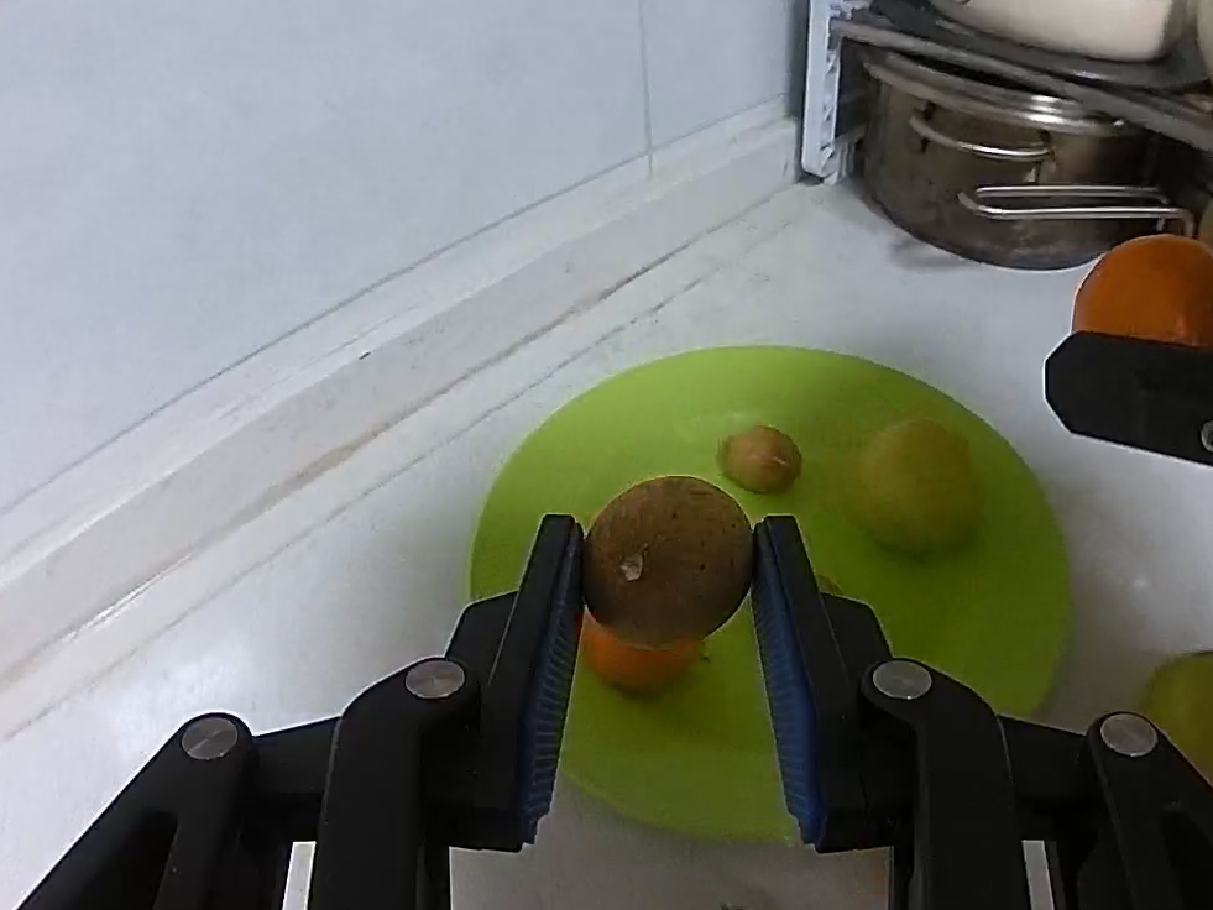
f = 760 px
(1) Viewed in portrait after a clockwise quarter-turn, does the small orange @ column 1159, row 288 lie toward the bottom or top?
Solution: bottom
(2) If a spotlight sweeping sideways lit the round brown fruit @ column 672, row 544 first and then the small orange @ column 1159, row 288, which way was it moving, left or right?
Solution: right
